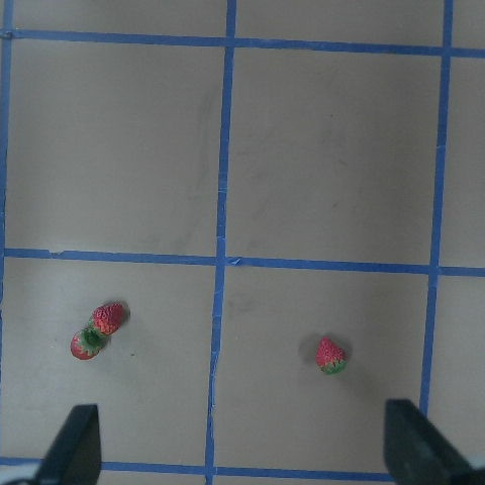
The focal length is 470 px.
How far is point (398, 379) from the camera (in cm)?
51.8
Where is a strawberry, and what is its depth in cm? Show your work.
Position in the image: (330, 358)
Opposite edges: (321, 368), (337, 347)
Size in pixels = √((337 - 321)² + (368 - 347)²) = 26 px
Physical size ≈ 2.9 cm
Depth = focal length · physical size / size in pixels = 470 · 2.9 / 26 = 52.4 cm
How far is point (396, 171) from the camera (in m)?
0.51
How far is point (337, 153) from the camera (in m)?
0.51
